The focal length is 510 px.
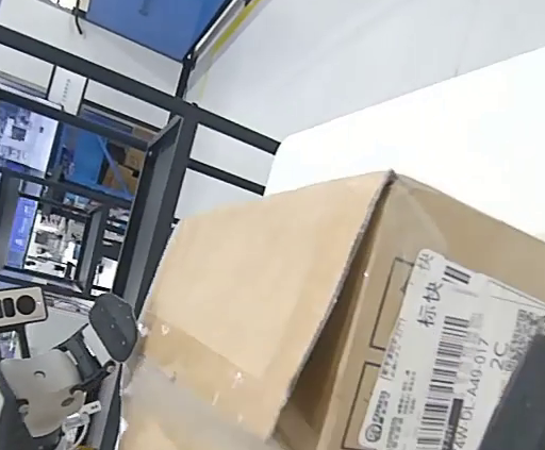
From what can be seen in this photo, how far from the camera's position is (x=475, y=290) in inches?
7.68

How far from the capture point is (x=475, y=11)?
1554 millimetres

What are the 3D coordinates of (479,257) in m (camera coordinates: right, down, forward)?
(0.078, 0.014, 0.196)

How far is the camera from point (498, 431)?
8.7cm

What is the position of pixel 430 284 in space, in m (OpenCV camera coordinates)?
(0.057, 0.024, 0.187)

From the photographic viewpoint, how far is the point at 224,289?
0.906 feet

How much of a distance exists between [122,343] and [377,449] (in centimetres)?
25.7

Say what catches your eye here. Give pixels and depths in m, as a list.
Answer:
- box [425,385]: 0.187 m

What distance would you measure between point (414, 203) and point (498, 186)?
196mm

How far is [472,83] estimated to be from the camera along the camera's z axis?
0.411 meters

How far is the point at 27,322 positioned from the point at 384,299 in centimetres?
37.4

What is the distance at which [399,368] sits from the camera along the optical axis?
0.598 feet

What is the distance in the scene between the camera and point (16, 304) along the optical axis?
442mm

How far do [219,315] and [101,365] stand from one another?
17.8 cm

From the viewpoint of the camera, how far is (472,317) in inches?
7.67
